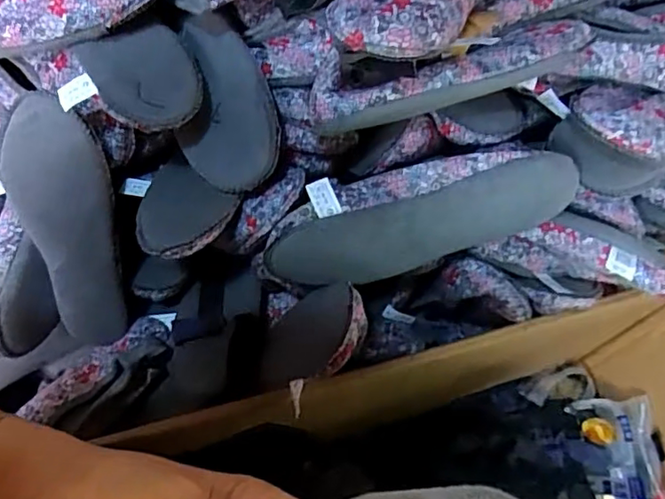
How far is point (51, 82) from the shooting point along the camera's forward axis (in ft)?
1.54

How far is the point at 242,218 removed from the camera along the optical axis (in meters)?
0.51

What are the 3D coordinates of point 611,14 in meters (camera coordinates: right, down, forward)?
(0.264, -0.228, 0.586)

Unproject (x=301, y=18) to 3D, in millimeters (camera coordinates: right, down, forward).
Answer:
(-26, -195, 473)

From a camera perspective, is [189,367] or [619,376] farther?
[619,376]

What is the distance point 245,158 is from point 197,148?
0.04 meters

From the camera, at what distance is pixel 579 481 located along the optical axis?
0.81 meters

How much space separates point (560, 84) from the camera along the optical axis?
0.60 meters

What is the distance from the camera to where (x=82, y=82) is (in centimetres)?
41.7

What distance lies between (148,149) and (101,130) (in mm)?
60

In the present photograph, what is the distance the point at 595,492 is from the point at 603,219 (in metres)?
0.39

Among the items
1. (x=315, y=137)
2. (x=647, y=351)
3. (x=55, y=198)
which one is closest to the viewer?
(x=55, y=198)

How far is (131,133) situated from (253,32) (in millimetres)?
142

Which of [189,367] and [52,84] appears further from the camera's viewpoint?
[189,367]

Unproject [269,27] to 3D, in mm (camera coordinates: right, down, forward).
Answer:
(-55, -193, 485)

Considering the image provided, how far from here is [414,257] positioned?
20.67 inches

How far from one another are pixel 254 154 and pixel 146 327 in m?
0.23

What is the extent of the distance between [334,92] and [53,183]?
0.814ft

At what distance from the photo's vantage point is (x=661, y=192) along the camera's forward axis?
1.927 feet

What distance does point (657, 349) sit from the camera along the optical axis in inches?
29.45

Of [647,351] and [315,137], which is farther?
[647,351]

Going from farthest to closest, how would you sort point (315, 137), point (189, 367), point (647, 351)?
1. point (647, 351)
2. point (189, 367)
3. point (315, 137)

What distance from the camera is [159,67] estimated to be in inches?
16.59
